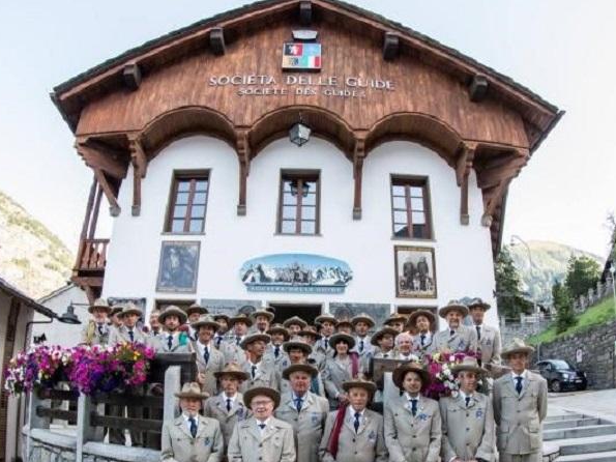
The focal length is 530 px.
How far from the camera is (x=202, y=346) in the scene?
7277mm

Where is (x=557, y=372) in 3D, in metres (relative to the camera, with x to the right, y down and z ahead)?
(11.15, 6.30, 22.43)

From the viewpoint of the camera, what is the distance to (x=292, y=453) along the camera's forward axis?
17.4 feet

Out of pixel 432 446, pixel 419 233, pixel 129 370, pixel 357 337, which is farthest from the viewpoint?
pixel 419 233

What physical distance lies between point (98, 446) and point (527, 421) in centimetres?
536

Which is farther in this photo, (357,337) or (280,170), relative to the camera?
(280,170)

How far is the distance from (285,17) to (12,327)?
1882 centimetres

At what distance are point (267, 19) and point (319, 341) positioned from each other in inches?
455

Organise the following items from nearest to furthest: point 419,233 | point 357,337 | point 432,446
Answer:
point 432,446, point 357,337, point 419,233

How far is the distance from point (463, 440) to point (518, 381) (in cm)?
91

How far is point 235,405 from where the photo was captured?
602 centimetres

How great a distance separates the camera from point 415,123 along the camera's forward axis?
597 inches

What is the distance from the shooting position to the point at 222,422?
5924 millimetres

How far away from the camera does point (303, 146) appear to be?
604 inches

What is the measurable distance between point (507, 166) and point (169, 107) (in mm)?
9567

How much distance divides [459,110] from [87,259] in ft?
37.1

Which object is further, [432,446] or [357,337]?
[357,337]

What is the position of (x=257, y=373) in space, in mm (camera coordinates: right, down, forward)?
(-662, 1880, 6784)

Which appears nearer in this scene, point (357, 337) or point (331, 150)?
point (357, 337)

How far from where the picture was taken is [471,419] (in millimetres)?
5452

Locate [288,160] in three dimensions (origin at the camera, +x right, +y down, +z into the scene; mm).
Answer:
(-526, -1927, 15217)

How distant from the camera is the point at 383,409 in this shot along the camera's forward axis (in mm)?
5836

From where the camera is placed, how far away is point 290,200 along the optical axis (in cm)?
1489
